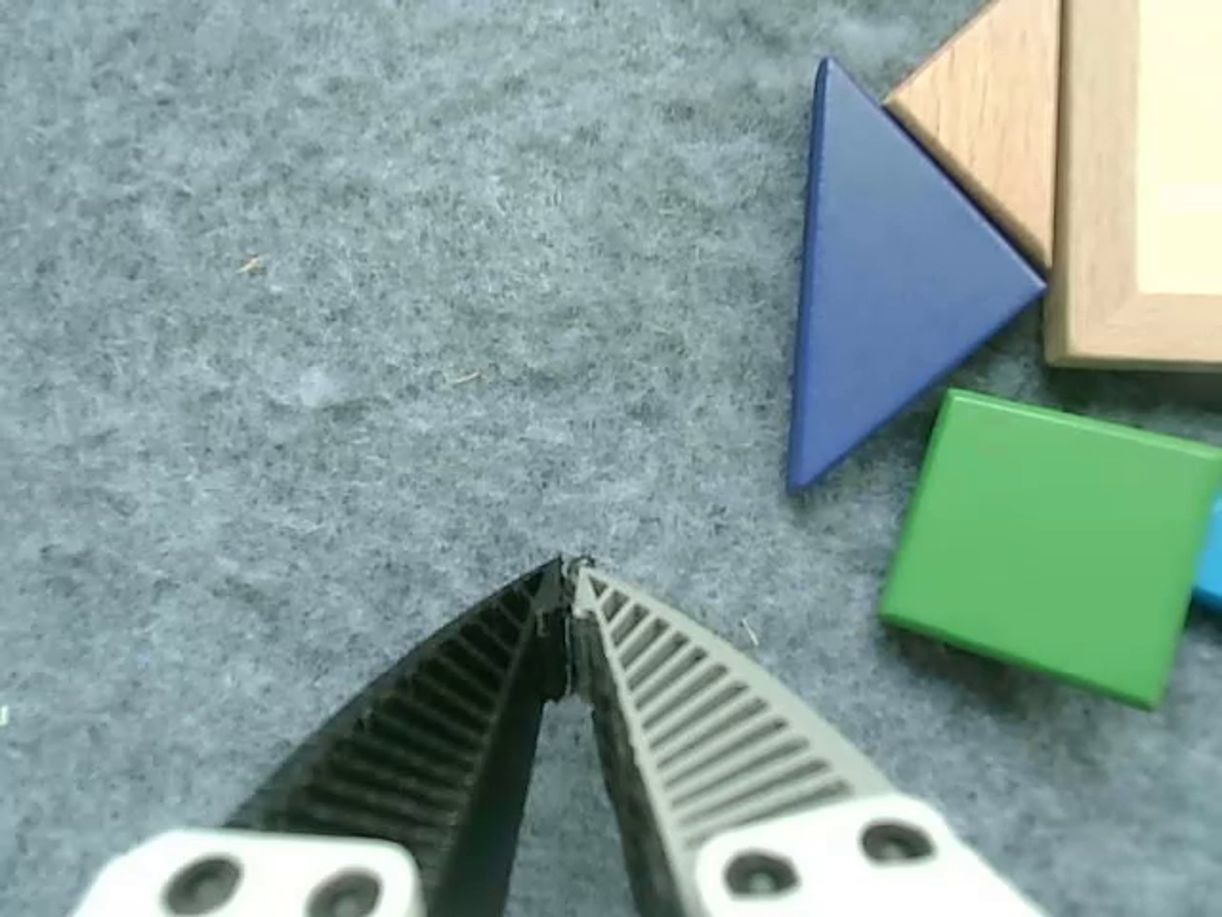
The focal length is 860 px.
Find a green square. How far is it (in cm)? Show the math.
Pixel: (1054, 530)
Edge pixels: (1017, 661), (1092, 420)
Span in the image = sqrt((1092 - 1017)**2 + (661 - 420)**2) = 252 px
Actual span ~ 3.4 cm
Depth = focal length * actual span / span in the image = 860 * 3.4 / 252 = 11.6 cm
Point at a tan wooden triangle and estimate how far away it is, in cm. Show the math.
Pixel: (978, 104)
Edge pixels: (908, 129), (1055, 134)
Span in the image = sqrt((1055 - 908)**2 + (134 - 129)**2) = 147 px
Actual span ~ 2.0 cm
Depth = focal length * actual span / span in the image = 860 * 2.0 / 147 = 11.7 cm
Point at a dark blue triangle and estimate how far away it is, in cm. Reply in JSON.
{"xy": [909, 277], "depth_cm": 12.4}
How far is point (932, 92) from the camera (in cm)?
12.5
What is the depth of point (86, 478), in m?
0.143
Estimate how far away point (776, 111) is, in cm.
13.6
